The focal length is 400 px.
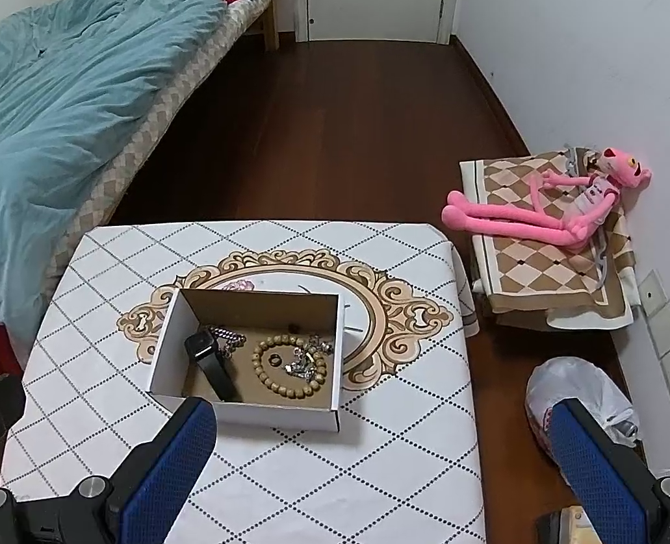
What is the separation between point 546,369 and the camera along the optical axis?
772 mm

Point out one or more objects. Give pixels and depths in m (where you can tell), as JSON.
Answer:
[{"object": "box", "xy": [281, 417], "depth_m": 0.348}, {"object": "checkered cushion", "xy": [534, 268], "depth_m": 0.776}, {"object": "blue quilt", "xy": [27, 119]}, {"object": "pink plush toy", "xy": [577, 232], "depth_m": 0.684}]

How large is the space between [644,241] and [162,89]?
3.892ft

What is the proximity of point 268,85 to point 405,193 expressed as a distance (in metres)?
1.02

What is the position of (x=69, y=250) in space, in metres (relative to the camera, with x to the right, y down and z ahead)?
(-0.459, -0.040, 0.580)

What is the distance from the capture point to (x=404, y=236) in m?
0.54

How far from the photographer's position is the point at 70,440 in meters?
0.37

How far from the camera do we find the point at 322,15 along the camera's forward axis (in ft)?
6.76

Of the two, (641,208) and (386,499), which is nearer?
(386,499)

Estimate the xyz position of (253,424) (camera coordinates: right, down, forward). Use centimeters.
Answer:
(-8.4, 15.1, 37.6)

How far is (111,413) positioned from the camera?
392 mm

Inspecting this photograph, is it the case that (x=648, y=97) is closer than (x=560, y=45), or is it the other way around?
(x=648, y=97)

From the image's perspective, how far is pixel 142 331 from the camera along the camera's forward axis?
45.9 centimetres

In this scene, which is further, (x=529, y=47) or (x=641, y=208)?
(x=529, y=47)

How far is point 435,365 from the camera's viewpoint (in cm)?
41.8

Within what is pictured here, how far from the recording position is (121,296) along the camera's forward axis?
19.45 inches

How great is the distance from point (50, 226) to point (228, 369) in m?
0.38

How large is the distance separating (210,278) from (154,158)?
119.5 centimetres
